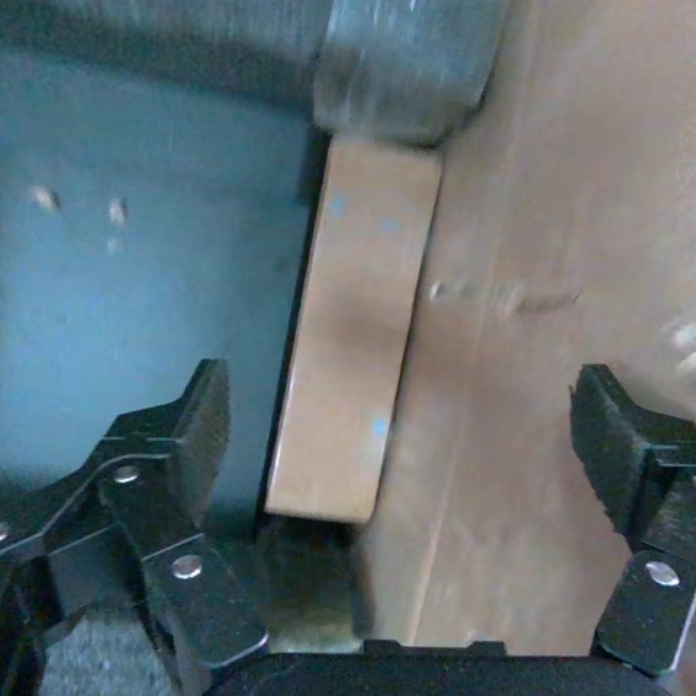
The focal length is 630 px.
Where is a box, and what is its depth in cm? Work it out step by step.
Pixel: (351, 348)
Edges: (318, 517), (388, 145)
Span in the image = √((388 − 318)² + (517 − 145)²) = 379 px
True span ≈ 17.6 cm
Depth = focal length × true span / span in the image = 630 × 17.6 / 379 = 29.3 cm
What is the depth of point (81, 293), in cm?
33.3
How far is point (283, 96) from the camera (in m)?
0.30
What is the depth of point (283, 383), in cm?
33.8
